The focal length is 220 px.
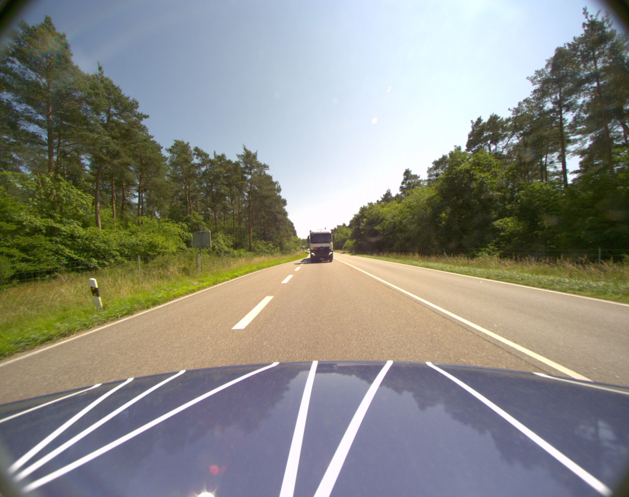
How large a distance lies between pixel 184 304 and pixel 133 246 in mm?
21183

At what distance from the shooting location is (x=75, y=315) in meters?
5.60

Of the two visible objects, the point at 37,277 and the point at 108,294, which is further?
the point at 37,277

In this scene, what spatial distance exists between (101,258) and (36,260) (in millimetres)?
8487

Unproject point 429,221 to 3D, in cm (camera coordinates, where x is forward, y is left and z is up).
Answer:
(2777, -1435, 371)

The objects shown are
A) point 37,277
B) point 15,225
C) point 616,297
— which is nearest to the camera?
point 616,297

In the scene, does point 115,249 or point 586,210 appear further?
point 115,249

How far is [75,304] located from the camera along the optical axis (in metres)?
6.59

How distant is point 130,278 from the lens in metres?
11.9

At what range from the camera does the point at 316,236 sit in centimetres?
2575

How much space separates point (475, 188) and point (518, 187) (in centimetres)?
729

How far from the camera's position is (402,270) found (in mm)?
14400

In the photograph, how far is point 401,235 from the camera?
30.9 metres

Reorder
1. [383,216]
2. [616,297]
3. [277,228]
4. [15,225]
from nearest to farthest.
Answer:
[616,297] < [15,225] < [383,216] < [277,228]

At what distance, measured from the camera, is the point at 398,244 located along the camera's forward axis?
108 feet

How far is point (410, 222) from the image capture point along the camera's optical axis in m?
29.7

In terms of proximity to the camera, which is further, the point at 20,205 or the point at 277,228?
the point at 277,228

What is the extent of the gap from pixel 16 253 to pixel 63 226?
4811 millimetres

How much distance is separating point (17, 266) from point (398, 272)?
2153cm

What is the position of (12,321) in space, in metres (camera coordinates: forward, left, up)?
(5.41, 7.42, -1.73)

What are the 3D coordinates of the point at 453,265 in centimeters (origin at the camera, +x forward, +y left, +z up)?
(1483, -924, -99)

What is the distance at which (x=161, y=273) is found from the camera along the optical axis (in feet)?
42.8

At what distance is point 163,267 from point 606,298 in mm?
18689
